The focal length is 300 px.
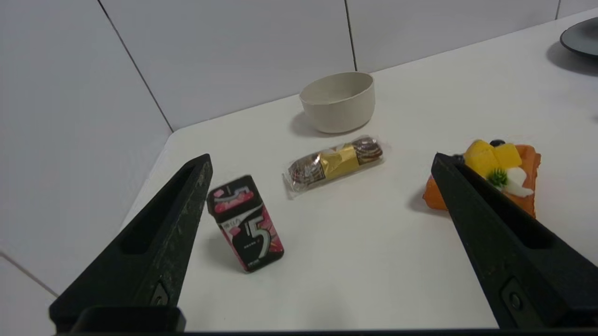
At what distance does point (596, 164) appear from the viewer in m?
0.28

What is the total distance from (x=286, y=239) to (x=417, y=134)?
223mm

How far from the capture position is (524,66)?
1.504ft

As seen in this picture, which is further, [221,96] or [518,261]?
[221,96]

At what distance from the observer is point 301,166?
0.35 m

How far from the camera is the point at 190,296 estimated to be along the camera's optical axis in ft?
0.92

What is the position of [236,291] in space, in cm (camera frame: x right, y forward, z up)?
(-5.4, 27.1, -11.4)

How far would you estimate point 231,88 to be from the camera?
611 mm

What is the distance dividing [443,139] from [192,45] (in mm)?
460

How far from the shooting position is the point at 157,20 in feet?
1.72

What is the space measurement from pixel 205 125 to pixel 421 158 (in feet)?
1.37

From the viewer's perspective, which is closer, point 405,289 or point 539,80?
point 405,289

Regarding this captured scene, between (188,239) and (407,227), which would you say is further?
(407,227)

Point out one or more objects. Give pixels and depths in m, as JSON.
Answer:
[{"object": "black gum box", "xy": [245, 222], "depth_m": 0.248}]

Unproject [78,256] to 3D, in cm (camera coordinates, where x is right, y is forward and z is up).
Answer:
(-23.5, 32.2, -9.8)

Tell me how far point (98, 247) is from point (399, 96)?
47.0cm

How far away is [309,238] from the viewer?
0.30 m

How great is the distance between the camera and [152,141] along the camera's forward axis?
0.54 m
